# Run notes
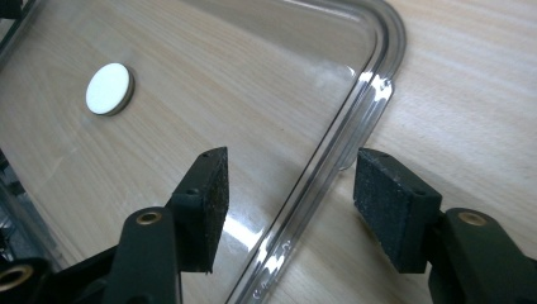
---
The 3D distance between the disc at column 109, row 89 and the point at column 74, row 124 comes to 4 cm.
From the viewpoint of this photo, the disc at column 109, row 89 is 17 cm away.
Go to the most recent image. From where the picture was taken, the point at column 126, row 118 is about 17 cm away.
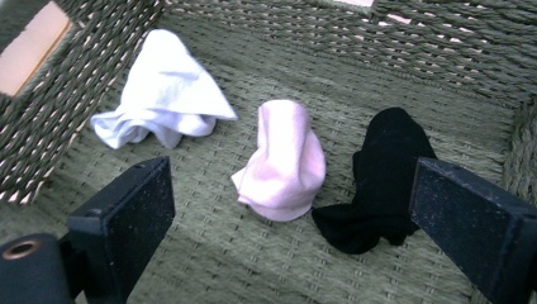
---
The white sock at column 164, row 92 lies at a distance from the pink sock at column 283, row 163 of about 11 cm.
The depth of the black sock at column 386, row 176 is 17 cm.
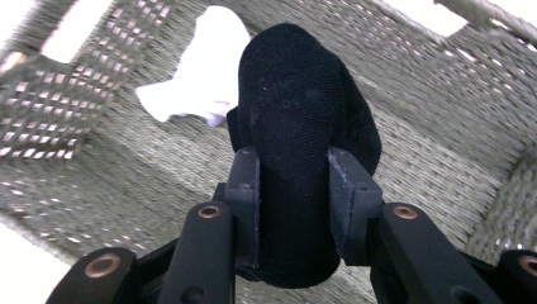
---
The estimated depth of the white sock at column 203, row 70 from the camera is 21 cm.
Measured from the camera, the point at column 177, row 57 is 27 cm away.
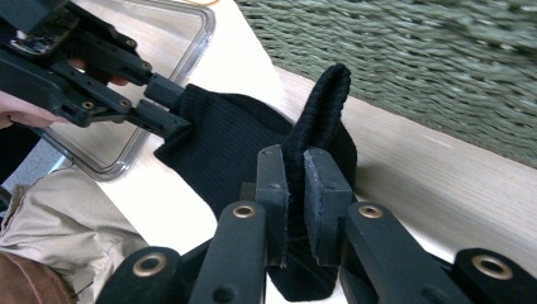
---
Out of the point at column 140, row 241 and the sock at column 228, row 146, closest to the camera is the sock at column 228, row 146.
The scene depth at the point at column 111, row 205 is 30 cm.
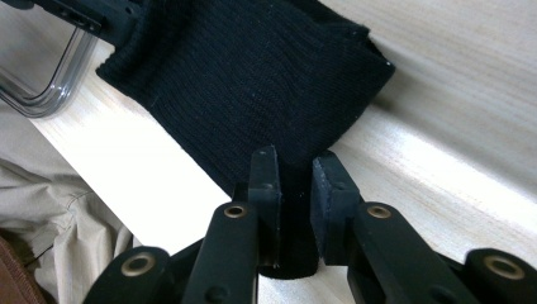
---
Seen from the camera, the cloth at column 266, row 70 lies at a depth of 9 cm.
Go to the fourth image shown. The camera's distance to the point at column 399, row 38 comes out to 12 cm.
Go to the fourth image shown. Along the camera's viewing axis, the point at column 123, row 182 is 25 cm out.
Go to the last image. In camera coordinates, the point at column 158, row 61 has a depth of 11 cm.
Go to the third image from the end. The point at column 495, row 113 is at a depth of 25 cm.
